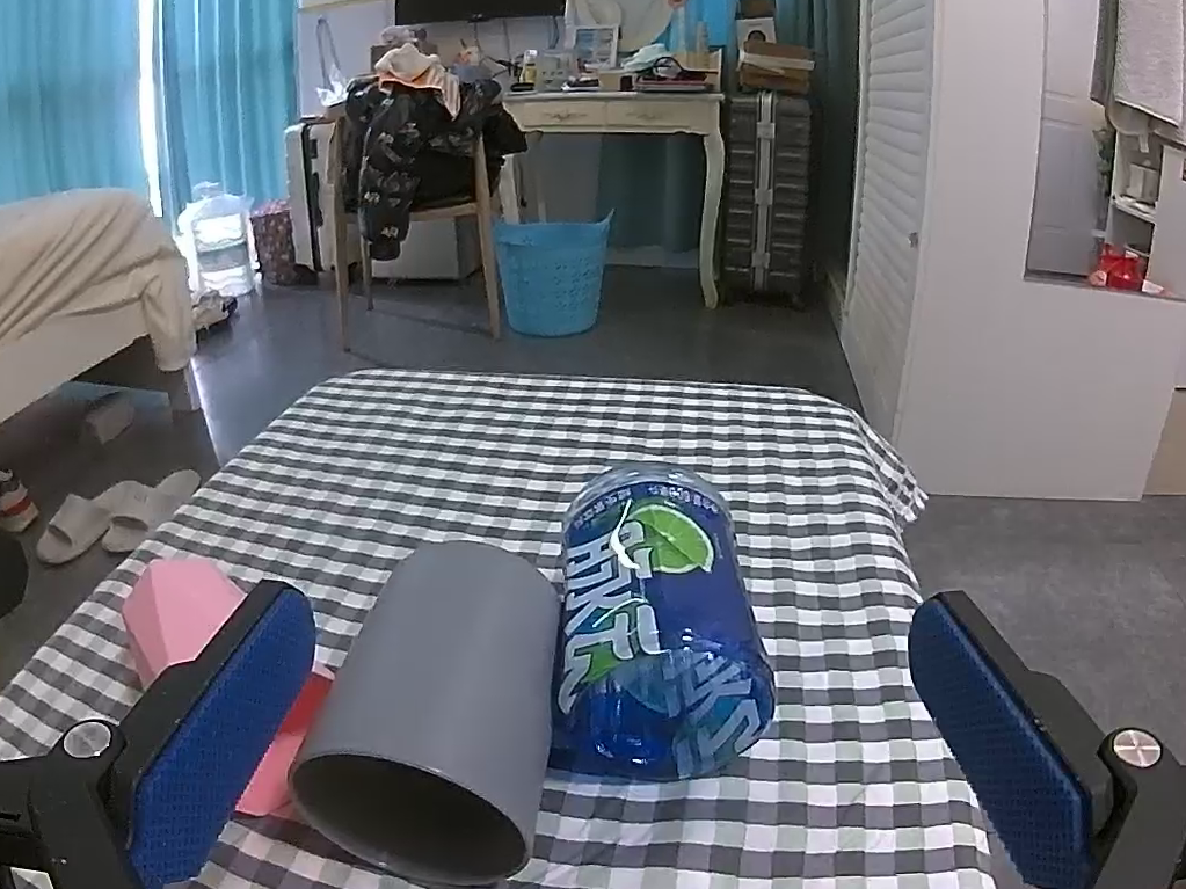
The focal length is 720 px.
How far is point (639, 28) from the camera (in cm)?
235.7
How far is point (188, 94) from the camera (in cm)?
293.6
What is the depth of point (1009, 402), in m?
1.165
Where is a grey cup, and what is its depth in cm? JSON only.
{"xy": [431, 724], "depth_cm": 16.3}
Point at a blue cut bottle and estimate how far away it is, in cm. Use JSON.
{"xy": [657, 632], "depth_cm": 19.5}
